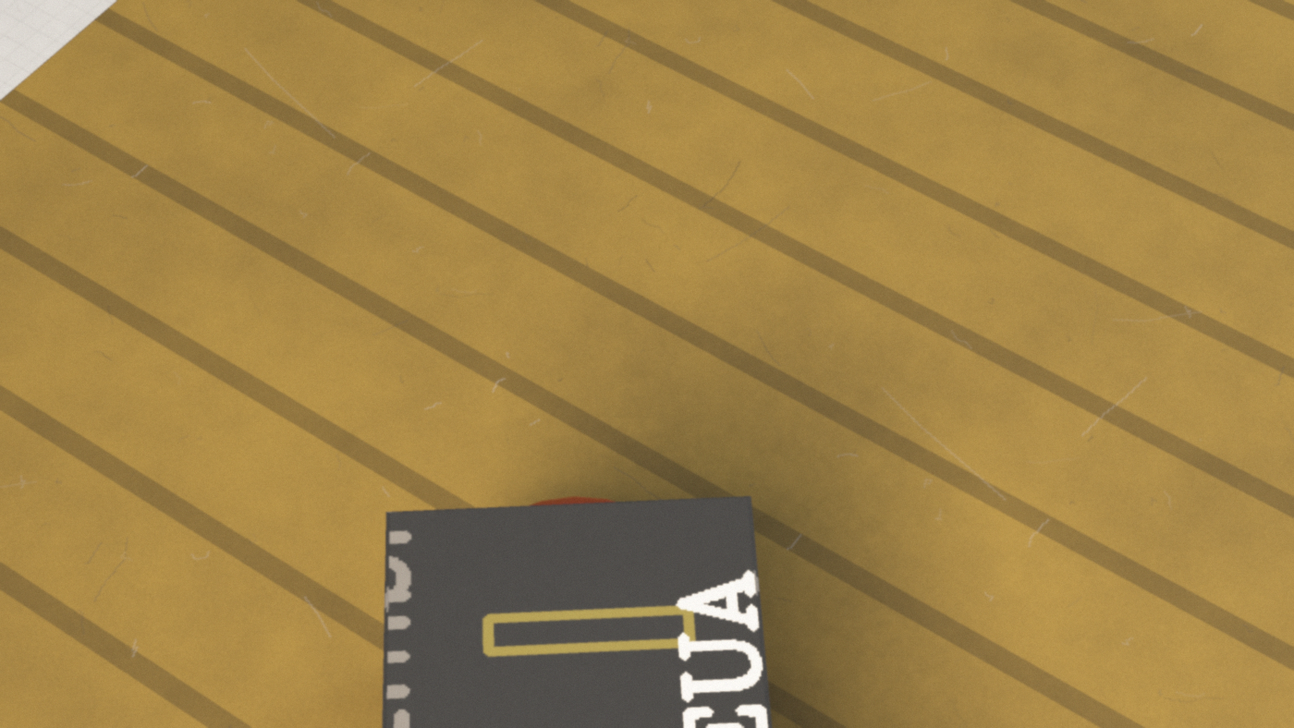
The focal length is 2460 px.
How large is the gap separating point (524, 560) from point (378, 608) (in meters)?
0.194

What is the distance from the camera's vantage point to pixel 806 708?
598mm

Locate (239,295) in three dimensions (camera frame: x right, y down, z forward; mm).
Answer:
(-112, -19, 677)

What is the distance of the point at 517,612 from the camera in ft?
1.387

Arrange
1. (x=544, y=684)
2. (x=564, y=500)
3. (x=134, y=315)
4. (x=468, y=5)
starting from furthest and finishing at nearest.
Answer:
(x=468, y=5) → (x=134, y=315) → (x=564, y=500) → (x=544, y=684)

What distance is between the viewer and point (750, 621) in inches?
16.59

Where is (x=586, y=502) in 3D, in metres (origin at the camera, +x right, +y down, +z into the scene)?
(-0.014, 0.032, 0.565)

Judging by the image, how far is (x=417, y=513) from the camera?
0.435 m

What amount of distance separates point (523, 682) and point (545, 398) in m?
0.245

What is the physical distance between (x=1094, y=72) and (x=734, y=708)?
36.6 cm

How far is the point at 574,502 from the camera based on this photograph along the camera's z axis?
0.564 metres

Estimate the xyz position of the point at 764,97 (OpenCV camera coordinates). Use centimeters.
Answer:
(3.5, -7.8, 72.1)

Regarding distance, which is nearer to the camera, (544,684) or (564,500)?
(544,684)

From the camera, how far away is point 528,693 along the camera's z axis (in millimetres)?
413

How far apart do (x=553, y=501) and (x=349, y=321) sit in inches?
4.98

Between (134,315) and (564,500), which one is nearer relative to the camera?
(564,500)

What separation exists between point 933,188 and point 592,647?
0.312 meters

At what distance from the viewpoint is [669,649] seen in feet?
1.371

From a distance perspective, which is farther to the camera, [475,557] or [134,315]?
[134,315]

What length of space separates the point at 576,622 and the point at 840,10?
1.189 feet

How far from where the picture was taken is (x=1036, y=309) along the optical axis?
2.207 ft

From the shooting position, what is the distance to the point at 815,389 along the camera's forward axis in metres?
0.657

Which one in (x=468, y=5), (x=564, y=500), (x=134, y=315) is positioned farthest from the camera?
(x=468, y=5)
